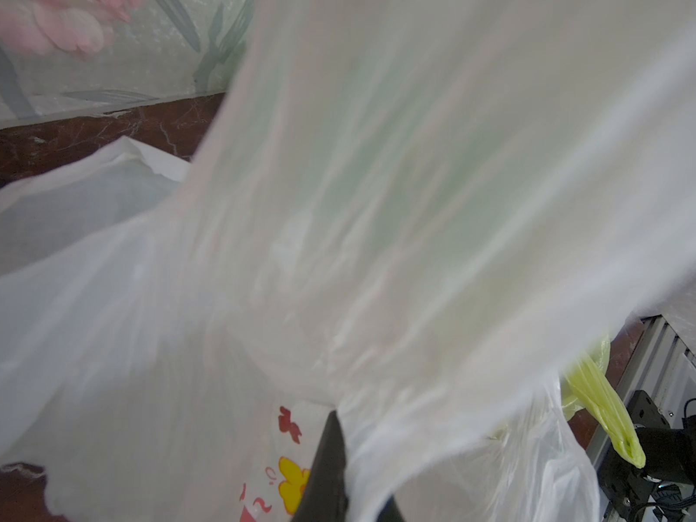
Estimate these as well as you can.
Between the point at (33,133) and the point at (322,476), the lens is nearest to the point at (322,476).
The z-distance from the camera to the point at (392,496) is 63mm.
From where the picture was taken, the point at (84,61) is about 347mm away.
Relative to the camera, the point at (160,71) sits at a depth of 401mm.
The 3D distance between the point at (160,71) and the point at (120,116) comes to 82mm.
Of the two, the point at (635,351) and the point at (120,116), the farther is the point at (635,351).
